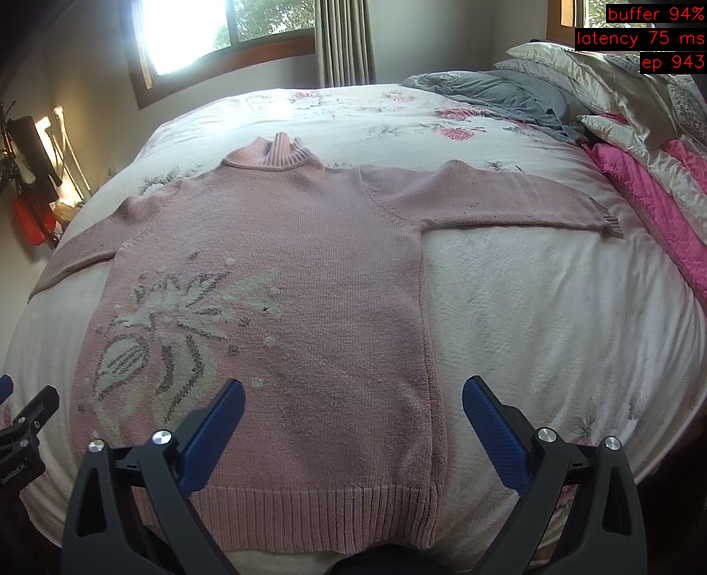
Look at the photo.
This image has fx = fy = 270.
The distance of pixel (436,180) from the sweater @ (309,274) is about 9.8 inches.
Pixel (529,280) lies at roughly 11.2 inches from the camera.
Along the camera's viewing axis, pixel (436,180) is 15.0 inches out.
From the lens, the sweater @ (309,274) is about 12.1 inches away.
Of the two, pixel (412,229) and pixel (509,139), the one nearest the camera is pixel (412,229).
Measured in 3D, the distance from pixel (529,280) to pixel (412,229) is 6.4 inches.
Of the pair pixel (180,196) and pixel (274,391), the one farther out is pixel (180,196).
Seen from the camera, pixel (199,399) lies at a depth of 8.4 inches.
